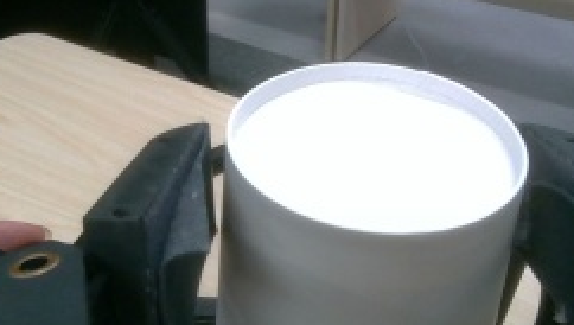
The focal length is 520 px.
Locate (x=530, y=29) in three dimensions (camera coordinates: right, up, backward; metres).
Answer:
(1.047, 0.571, -2.126)

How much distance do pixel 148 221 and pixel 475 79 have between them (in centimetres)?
190.6

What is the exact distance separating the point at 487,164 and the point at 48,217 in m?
0.263

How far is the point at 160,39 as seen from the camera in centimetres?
140.6

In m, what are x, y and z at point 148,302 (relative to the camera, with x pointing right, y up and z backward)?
(-0.018, -0.018, -0.071)

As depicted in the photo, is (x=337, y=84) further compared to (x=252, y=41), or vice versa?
(x=252, y=41)

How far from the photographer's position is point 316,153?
86 mm

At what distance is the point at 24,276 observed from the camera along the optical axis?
0.064 metres

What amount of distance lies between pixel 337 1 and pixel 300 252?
5.575 ft

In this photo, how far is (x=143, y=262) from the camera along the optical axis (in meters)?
0.069

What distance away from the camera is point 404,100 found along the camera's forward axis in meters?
0.102

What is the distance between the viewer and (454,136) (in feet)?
0.299

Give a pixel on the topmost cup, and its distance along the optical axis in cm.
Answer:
(371, 195), 7.8 cm

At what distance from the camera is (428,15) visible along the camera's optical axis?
2.206m

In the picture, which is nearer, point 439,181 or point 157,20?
point 439,181

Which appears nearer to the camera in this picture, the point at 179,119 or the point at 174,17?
the point at 179,119

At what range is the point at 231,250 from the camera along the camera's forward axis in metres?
0.087

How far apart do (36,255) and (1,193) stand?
27.2cm
